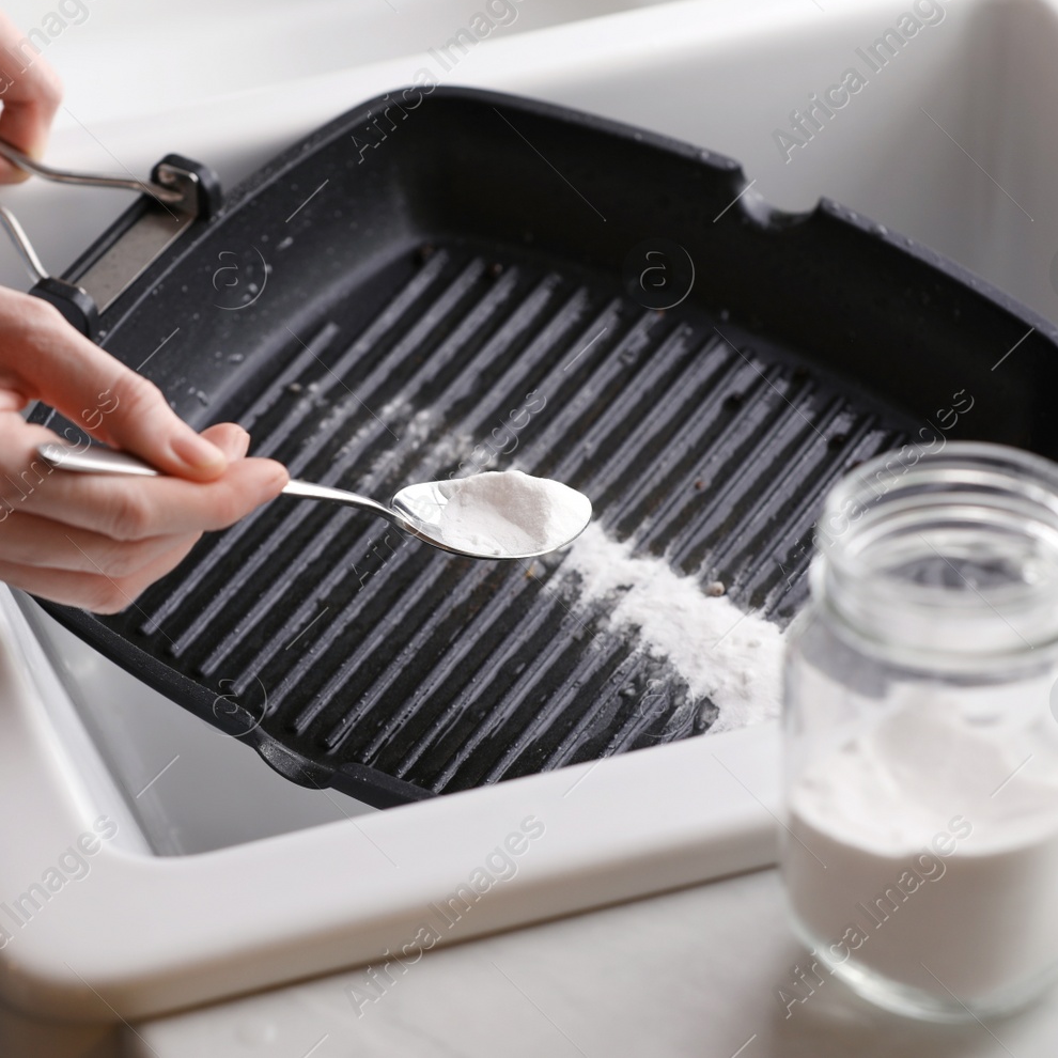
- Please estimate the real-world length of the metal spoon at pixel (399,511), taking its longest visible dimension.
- 0.163 m
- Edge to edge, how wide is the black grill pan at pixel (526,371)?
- 0.228 m
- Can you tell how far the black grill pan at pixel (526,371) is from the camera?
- 0.802 m
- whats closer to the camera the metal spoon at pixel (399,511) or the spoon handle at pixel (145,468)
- the spoon handle
